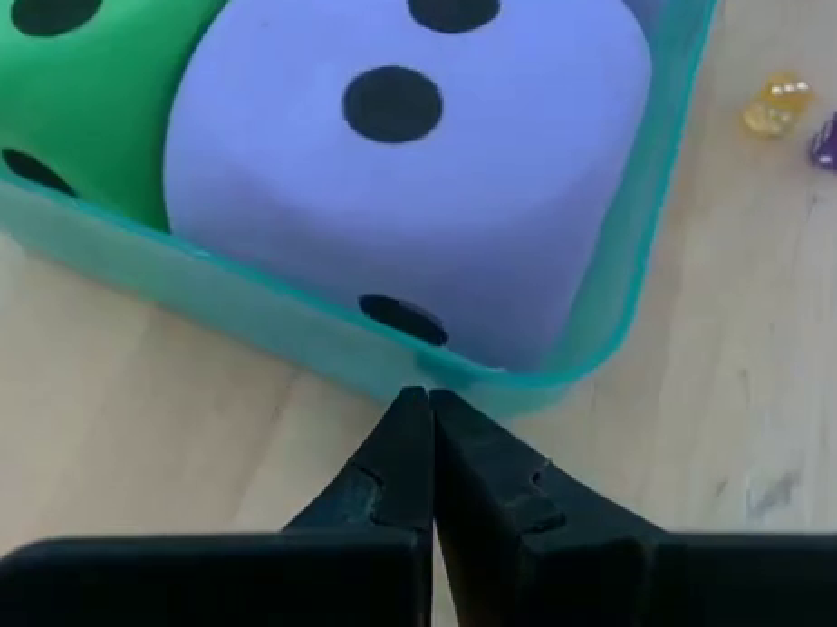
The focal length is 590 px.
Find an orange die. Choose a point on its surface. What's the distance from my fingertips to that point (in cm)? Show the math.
Where the fingertips would meet: pixel (428, 409), depth ≈ 11.0 cm
Orange die: pixel (781, 102), depth ≈ 18.6 cm
Forward = object depth - fingertip depth = 18.6 - 11.0 = 7.6 cm
Right of the fingertips ≈ 12.0 cm
Down from the fingertips ≈ -8.5 cm
Total distance = sqrt(forward^2 + right^2 + down^2) = sqrt(7.6^2 + 12.0^2 + (-8.5)^2) = 16.6 cm
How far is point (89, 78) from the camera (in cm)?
10.4
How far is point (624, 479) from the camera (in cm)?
14.7
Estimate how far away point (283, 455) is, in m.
0.15
